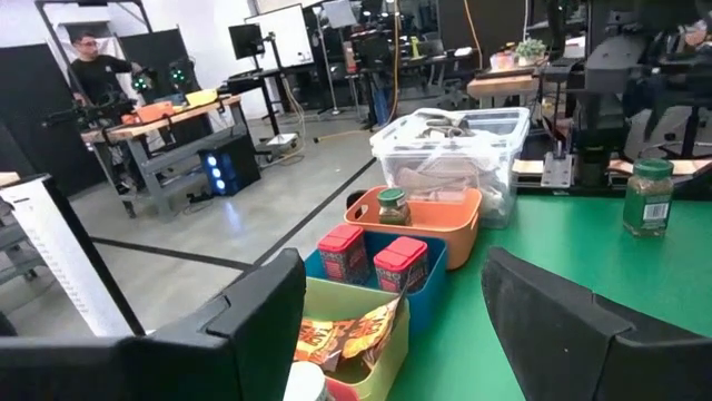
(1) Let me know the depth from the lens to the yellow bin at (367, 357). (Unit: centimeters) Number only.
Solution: 36.5
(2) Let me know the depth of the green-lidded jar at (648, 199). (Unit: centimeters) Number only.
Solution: 49.9
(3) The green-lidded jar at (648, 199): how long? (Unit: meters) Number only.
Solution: 0.111
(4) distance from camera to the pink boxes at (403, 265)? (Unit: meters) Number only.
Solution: 0.439
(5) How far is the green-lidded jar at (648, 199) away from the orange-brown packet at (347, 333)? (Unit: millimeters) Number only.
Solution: 454
